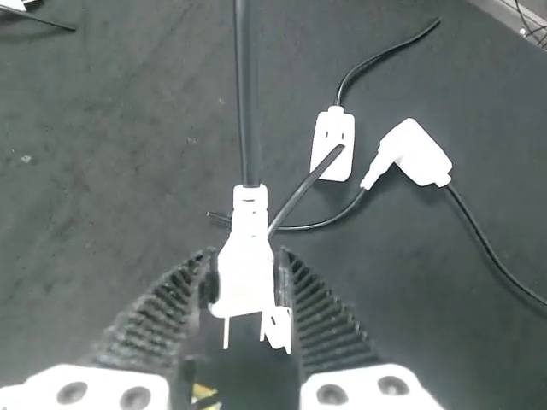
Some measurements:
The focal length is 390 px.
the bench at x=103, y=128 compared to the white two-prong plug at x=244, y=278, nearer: the white two-prong plug
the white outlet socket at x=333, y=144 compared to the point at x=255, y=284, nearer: the point at x=255, y=284
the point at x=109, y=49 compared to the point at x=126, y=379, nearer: the point at x=126, y=379
